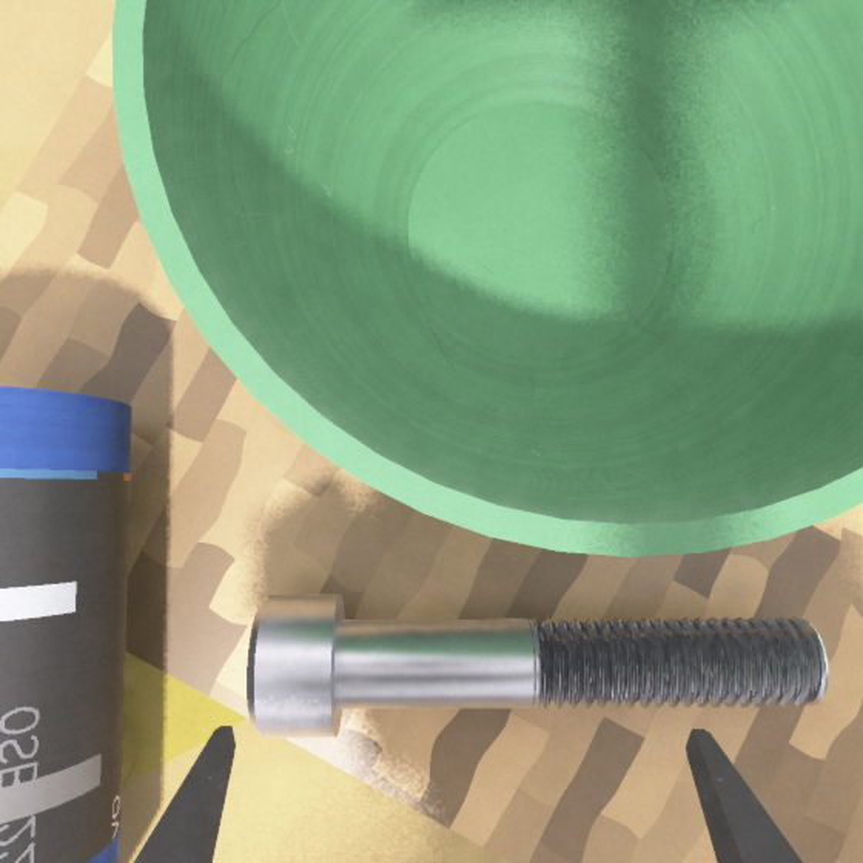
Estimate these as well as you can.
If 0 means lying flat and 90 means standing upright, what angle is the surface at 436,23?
50 deg.
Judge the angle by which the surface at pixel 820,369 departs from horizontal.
67 deg.
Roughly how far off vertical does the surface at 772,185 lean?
40 deg.
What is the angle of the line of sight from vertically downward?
5 deg.
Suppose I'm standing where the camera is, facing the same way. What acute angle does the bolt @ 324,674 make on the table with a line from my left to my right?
0 deg.
